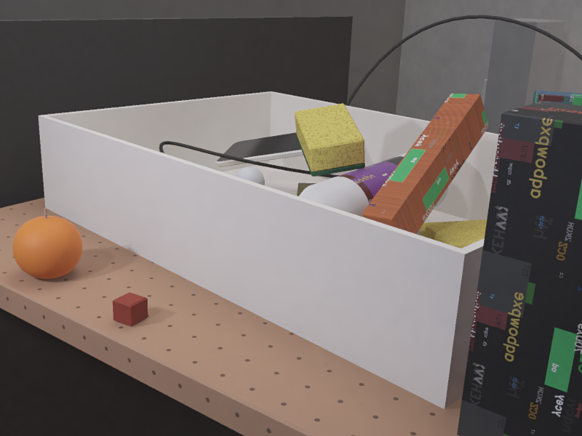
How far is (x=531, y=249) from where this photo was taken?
0.370 m

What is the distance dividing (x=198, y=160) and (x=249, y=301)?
45.6cm

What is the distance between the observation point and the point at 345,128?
0.782 meters

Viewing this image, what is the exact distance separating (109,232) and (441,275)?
0.440m

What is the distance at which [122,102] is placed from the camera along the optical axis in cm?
105.1

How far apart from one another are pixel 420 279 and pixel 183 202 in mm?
275

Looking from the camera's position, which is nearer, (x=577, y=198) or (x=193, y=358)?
(x=577, y=198)

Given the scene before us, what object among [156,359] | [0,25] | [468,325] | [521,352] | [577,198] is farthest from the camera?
[0,25]

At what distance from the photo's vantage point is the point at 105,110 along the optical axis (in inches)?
35.65

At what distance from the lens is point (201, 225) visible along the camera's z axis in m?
0.655

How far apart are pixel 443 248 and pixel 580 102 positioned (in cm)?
44.8

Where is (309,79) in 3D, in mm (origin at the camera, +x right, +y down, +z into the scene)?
(39, -289, 1432)

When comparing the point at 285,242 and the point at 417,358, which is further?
the point at 285,242

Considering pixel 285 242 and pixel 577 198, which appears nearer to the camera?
pixel 577 198

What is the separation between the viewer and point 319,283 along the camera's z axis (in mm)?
558

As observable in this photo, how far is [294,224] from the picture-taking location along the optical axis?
22.23 inches

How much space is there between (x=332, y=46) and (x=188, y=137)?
0.575 metres

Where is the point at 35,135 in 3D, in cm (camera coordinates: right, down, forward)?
(-35.1, -11.3, 94.3)

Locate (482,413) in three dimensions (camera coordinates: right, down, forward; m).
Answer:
(0.115, 0.117, 0.411)

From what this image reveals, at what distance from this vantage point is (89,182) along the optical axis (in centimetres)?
79.1

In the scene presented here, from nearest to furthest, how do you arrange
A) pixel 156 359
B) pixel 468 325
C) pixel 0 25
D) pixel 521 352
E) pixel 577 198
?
pixel 577 198, pixel 521 352, pixel 468 325, pixel 156 359, pixel 0 25

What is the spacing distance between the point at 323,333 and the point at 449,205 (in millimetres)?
412

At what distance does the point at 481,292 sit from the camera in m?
0.393
